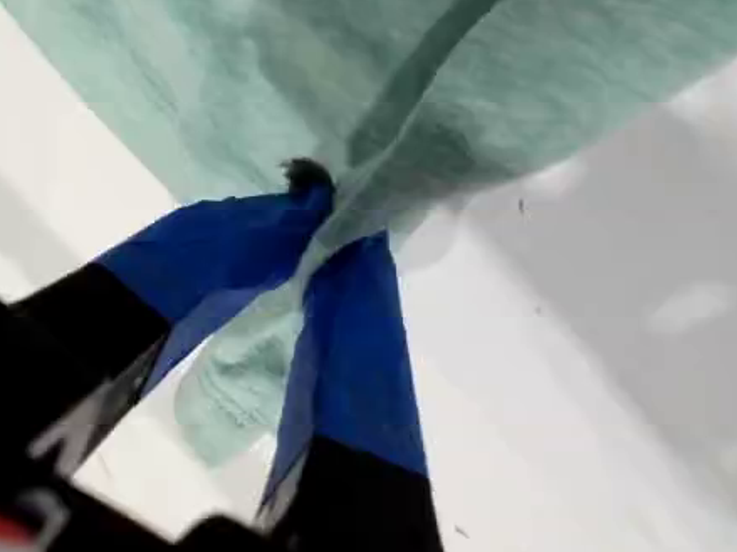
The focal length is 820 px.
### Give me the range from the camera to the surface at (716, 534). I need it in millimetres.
225 mm

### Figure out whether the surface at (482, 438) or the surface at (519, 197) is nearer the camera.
The surface at (519, 197)

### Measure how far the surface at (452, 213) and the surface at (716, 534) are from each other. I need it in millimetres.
112 mm

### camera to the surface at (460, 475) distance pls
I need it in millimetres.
252 mm

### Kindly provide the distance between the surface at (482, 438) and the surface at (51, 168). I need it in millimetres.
154 mm

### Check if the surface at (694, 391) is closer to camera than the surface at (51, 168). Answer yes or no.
Yes

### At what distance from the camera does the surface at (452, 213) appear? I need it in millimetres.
202 mm

